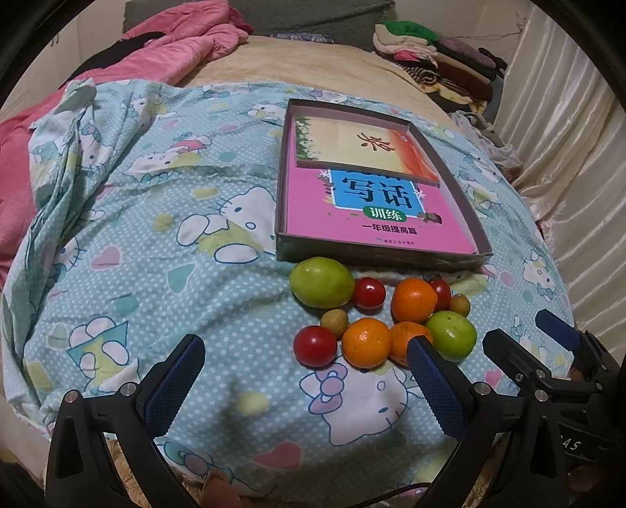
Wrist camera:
The glossy green fruit at pixel (320, 283) — depth?
A: 0.583 m
B: 0.316 m
C: 0.172 m
C: 0.172 m
For my lab report, what is the width of the glossy green fruit at pixel (320, 283)?
A: 0.050 m
B: 0.102 m
A: 0.050 m
If you stretched a string from the orange at pixel (366, 341) straight to the box at pixel (368, 194), how long would it be?
A: 0.092 m
B: 0.050 m
C: 0.168 m
C: 0.168 m
Say the depth of the box at pixel (368, 194).
A: 0.258 m
B: 0.153 m
A: 0.258 m
